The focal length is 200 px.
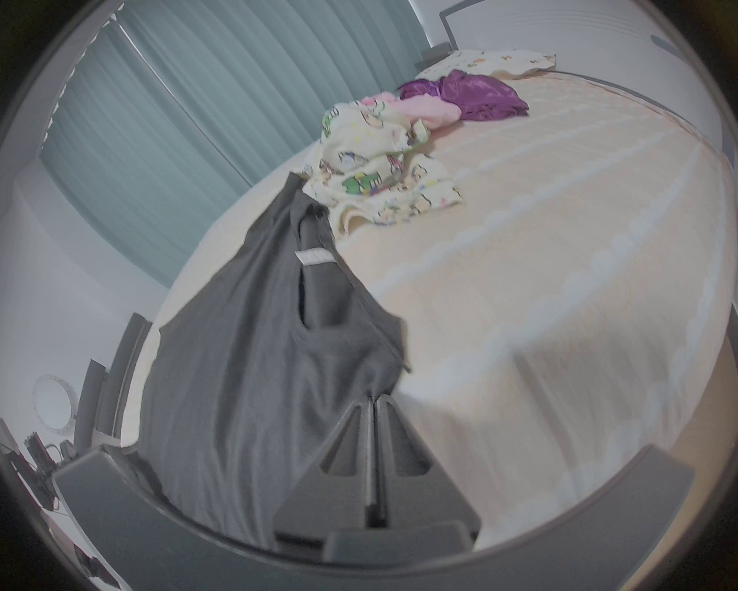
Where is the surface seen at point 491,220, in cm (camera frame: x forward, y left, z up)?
(13.1, -9.4, 5.7)

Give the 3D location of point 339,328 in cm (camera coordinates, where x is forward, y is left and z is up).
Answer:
(12.4, 1.8, -2.0)

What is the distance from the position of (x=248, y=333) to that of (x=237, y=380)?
0.047m

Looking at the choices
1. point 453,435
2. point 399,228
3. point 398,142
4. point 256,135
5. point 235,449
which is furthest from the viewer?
point 256,135

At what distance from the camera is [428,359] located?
10.2cm

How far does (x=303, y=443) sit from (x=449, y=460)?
75mm

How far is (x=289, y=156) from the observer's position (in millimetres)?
1238

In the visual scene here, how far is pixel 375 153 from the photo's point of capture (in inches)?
7.24

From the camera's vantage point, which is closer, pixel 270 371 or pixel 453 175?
pixel 270 371

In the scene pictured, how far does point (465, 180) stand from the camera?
17.0 cm

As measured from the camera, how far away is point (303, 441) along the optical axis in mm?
92

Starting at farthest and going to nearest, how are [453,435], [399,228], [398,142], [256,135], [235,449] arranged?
[256,135] → [398,142] → [399,228] → [235,449] → [453,435]

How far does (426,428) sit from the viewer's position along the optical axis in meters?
0.084

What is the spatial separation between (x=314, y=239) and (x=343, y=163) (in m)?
0.093

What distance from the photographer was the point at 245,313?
0.197 metres

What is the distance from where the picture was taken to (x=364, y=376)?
102 mm

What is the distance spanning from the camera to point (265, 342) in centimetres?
16.4

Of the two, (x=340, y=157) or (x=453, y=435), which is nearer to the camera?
(x=453, y=435)

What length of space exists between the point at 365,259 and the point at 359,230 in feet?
0.146

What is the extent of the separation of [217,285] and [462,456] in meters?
0.408

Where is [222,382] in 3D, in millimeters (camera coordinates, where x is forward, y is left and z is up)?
(150, 134, -80)

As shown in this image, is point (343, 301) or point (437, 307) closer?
point (437, 307)

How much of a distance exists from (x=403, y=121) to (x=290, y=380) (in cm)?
32.7
